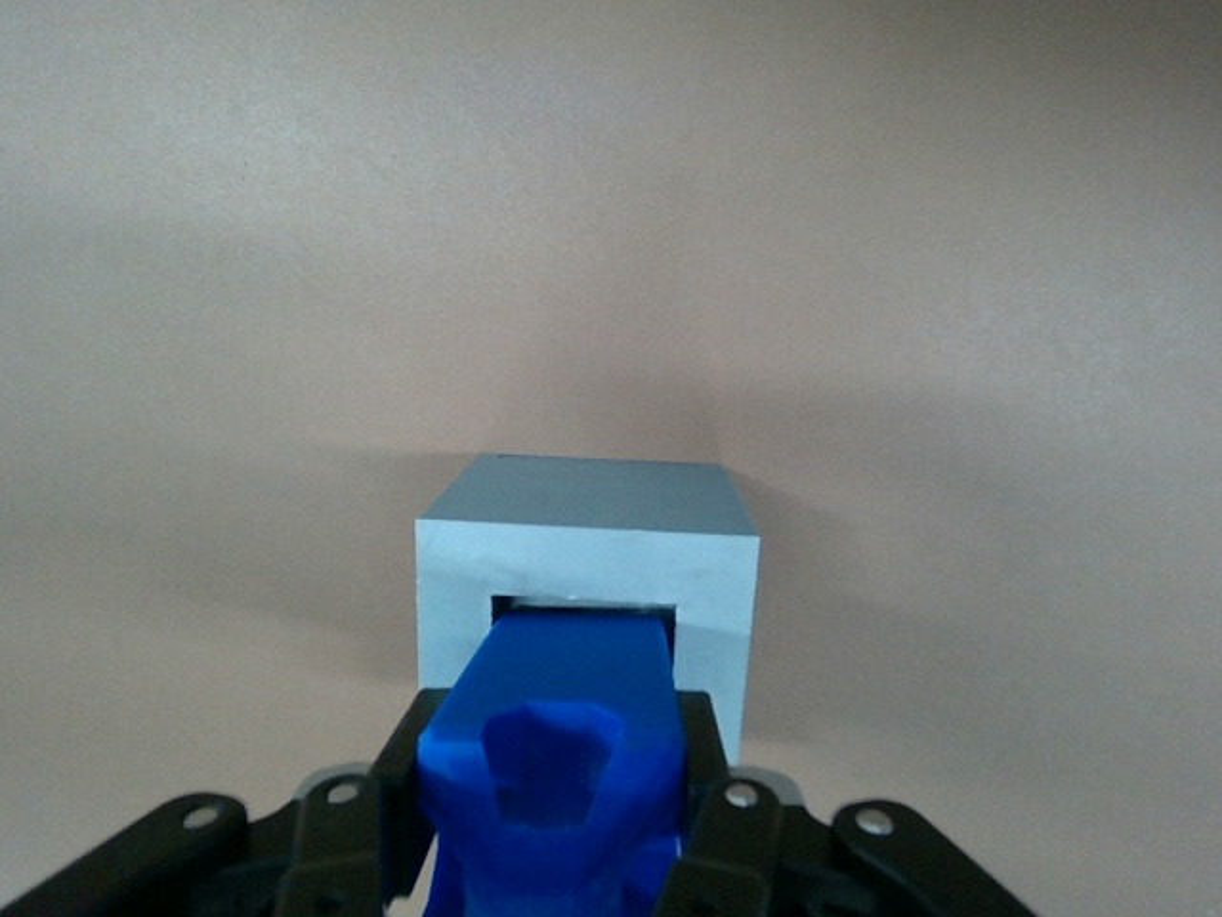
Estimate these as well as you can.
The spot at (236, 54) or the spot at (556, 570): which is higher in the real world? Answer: The spot at (556, 570).
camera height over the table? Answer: 263 millimetres.
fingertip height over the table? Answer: 123 millimetres.
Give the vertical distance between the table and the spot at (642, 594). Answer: 78 millimetres.
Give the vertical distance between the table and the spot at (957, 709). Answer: 0 millimetres.
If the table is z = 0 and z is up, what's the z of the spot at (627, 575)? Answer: 79 millimetres.
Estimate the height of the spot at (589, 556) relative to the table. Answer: 79 millimetres.
